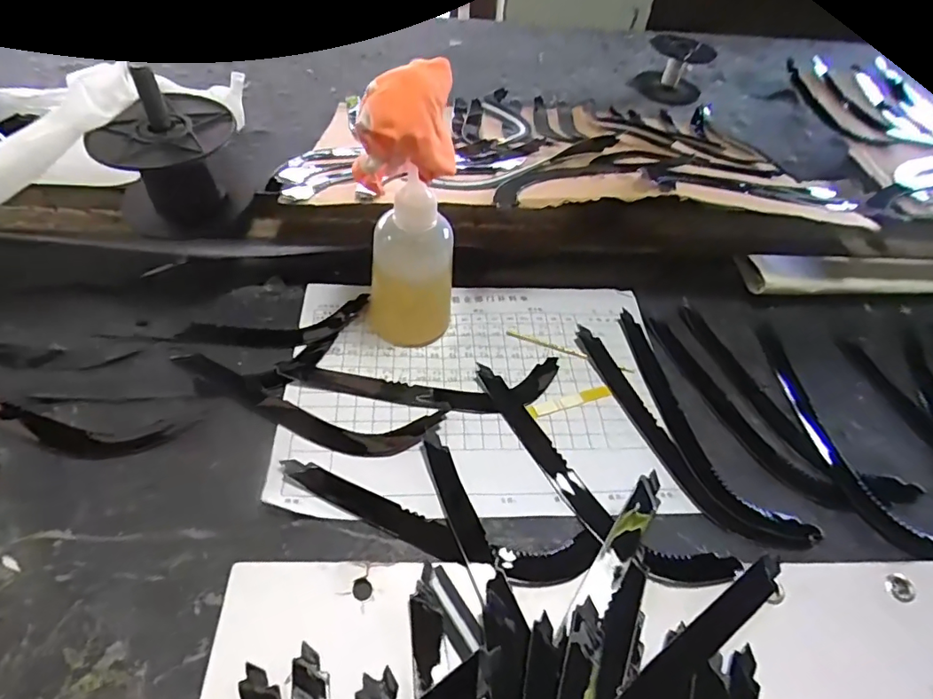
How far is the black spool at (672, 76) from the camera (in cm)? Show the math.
Opposite edges: (687, 36), (658, 102)
Real size ~ 10.0 cm
Size in the image = sqrt((687 - 658)**2 + (102 - 36)**2) = 72 px
Focal length ~ 530 px
Distance from the camera = focal length * real size / size in the image = 530 * 10.0 / 72 = 73.6 cm
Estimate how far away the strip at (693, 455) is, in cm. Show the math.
Opposite edges: (584, 327), (778, 547)
Real size ~ 21.0 cm
Size in the image = sqrt((778 - 584)**2 + (547 - 327)**2) = 293 px
Distance from the camera = focal length * real size / size in the image = 530 * 21.0 / 293 = 38.0 cm
